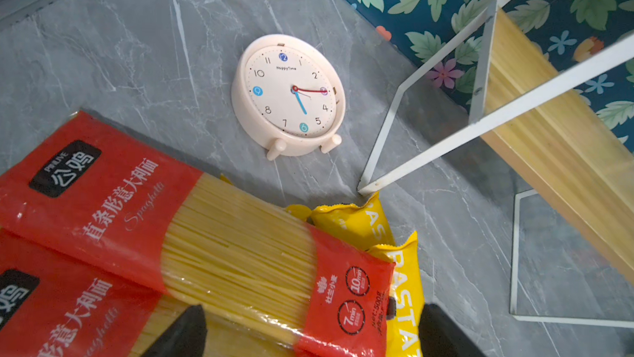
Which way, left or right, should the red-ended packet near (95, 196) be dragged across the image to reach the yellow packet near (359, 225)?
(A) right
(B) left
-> (A)
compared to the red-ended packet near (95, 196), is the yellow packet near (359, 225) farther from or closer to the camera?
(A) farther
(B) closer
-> (A)
